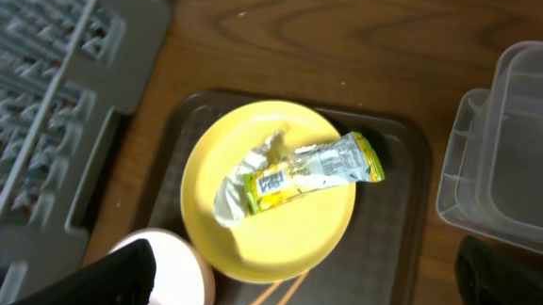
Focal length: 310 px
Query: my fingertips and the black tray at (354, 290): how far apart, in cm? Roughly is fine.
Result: 22 cm
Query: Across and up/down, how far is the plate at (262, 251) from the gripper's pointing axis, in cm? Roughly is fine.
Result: 4 cm to the left and 15 cm down
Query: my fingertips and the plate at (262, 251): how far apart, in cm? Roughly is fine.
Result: 23 cm
